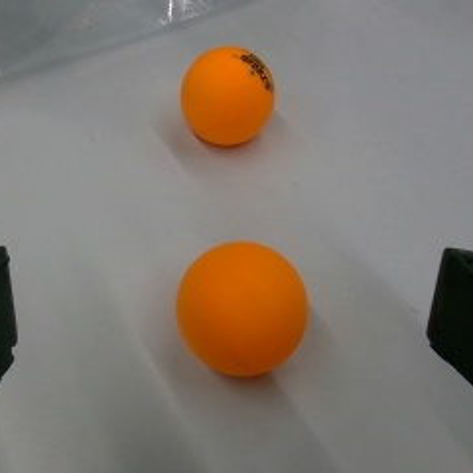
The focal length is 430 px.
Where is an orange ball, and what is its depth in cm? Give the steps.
Location: (241, 298)
Endpoints: (242, 243), (242, 375)
Apparent size = 375 − 243 = 132 px
Actual size ≈ 3.8 cm
Depth = focal length × actual size / apparent size = 430 × 3.8 / 132 = 12.4 cm
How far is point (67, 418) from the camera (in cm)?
13.0
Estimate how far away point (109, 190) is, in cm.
17.7
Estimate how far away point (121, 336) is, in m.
0.144
